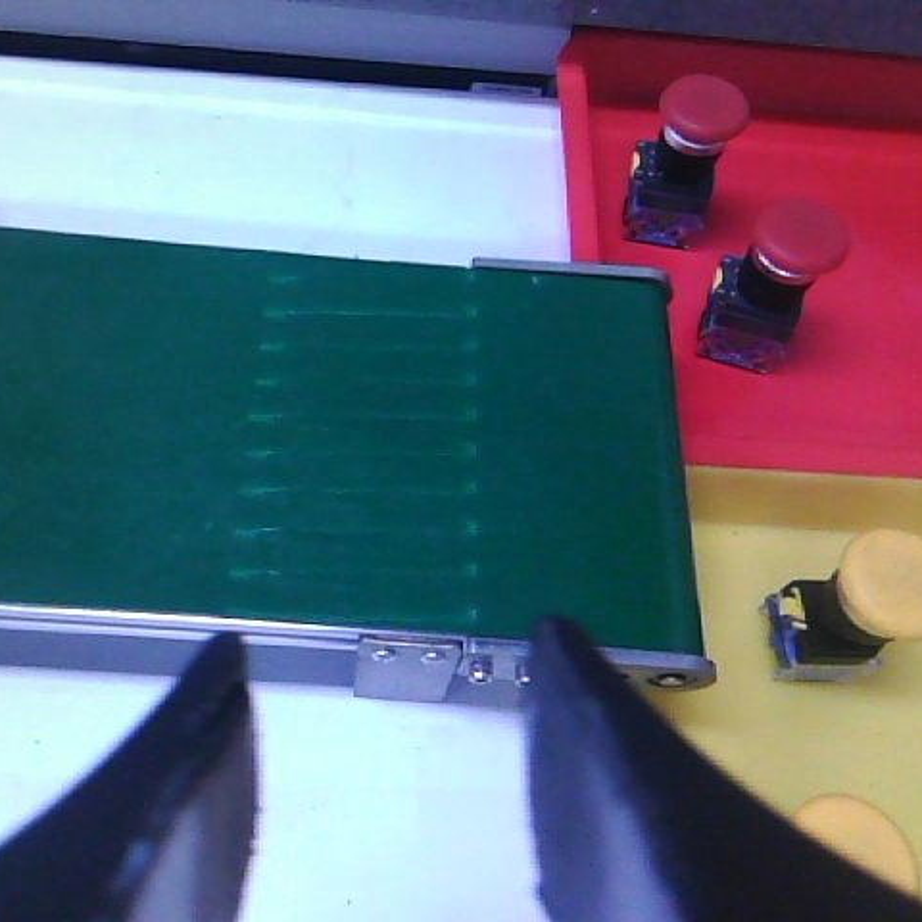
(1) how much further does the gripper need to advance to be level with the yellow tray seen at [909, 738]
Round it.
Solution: Around 0.20 m forward.
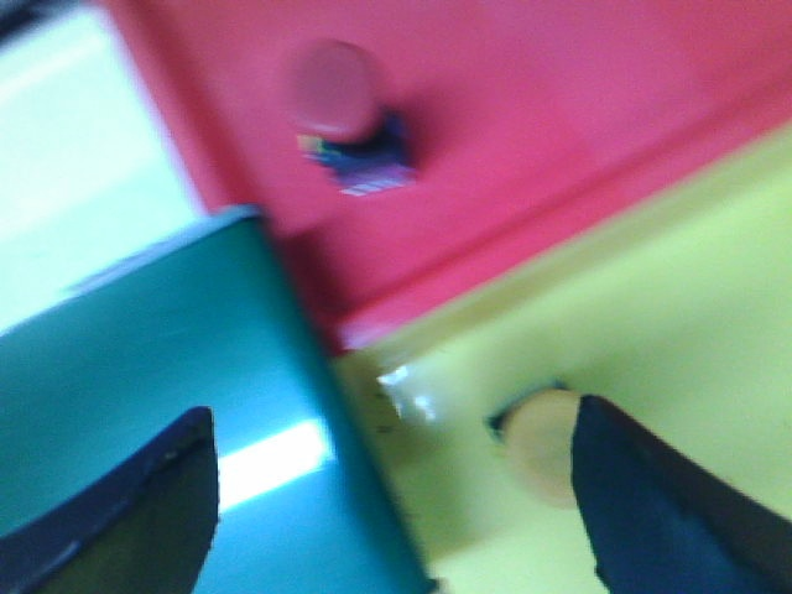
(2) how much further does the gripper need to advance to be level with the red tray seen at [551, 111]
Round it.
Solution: Around 0.20 m forward.
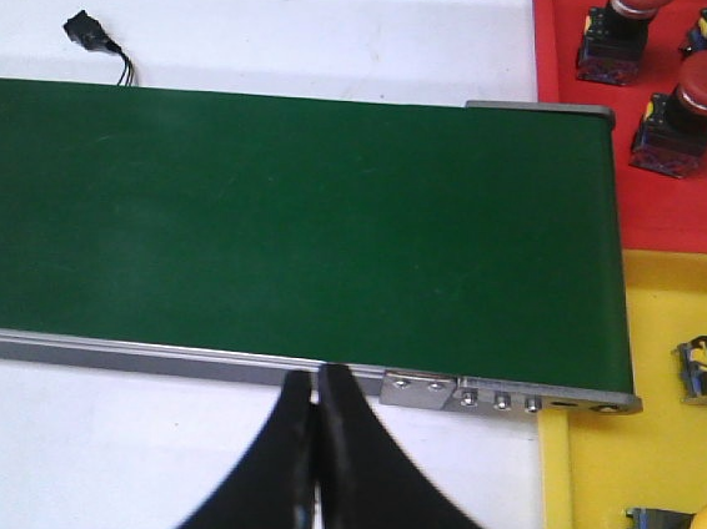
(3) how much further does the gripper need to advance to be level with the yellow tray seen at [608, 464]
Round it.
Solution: Around 0.17 m forward.
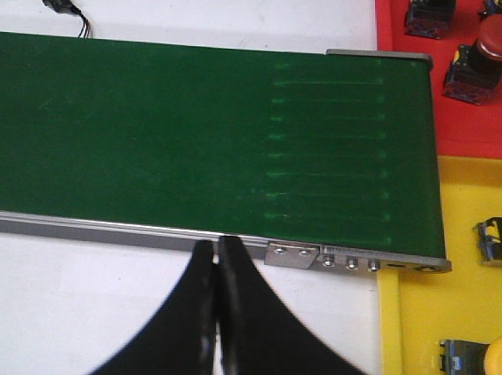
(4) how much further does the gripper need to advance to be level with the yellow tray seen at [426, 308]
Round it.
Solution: Around 0.16 m forward.
